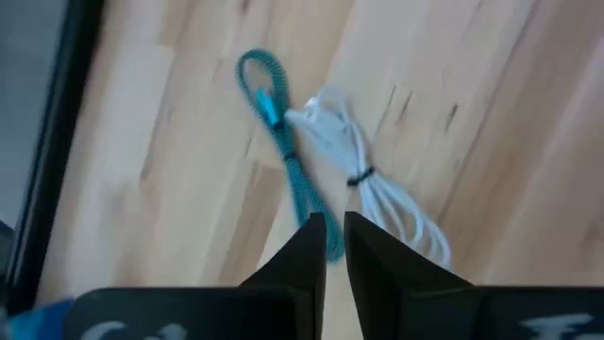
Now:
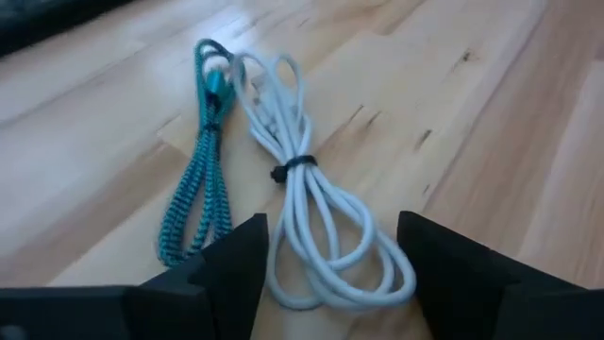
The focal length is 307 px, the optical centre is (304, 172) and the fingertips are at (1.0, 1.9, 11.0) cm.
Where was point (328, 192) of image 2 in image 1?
[390, 193]
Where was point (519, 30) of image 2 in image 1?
out of view
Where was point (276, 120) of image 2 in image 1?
[334, 146]
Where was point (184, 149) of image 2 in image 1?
[274, 165]
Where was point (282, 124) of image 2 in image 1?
[340, 150]
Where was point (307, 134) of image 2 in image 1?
[360, 147]
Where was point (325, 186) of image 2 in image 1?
[386, 189]
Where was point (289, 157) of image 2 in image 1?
[355, 174]
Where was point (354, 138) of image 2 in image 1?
[396, 124]
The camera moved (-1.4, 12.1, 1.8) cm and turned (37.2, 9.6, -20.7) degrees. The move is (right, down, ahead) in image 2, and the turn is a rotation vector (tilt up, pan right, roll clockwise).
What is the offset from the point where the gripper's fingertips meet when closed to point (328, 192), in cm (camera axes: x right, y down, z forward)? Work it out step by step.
Same point in image 1: (390, 193)
Lens distortion: small
Without the rotation = (390, 193) rotated by (-37.2, -9.6, 20.7) degrees = (294, 463)
Shift in y = 463 − 192 = 271 px
Pixels from centre = 463 − 172 = 291 px
Depth = (focal length × move down − pixels from centre × move ahead) ÷ shift = (307 × 12.1 − 291 × 1.8) ÷ 271 = (3714.7 − 523.8) ÷ 271 = 3190.9 ÷ 271 = 11.8 cm
Right of the camera = (x − centre x) × depth ÷ focal length = (328 − 304) × 11.8 ÷ 307 = 0.9 cm
Down from the camera = (y − centre y) × depth ÷ focal length = (192 − 172) × 11.8 ÷ 307 = 0.8 cm
From the fingertips = (right, down, depth) − fingertips = (0.9, 0.8, 11.8) − (1.0, 1.9, 11.0) = (-0.1, -1.1, 0.8) cm
If I closed now, would that point be between the fingertips? maybe
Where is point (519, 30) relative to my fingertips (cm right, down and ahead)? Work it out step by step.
Same point in image 1: out of view, so can't triangulate
Depth ≈ 19.7 cm
Right of the camera ≈ 14.0 cm
Down from the camera ≈ -9.3 cm
From the fingertips = (right, down, depth) − fingertips = (14.0, -9.3, 19.7) − (1.0, 1.9, 11.0) = (13.0, -11.2, 8.7) cm
If I closed now, would that point be between the fingertips? no
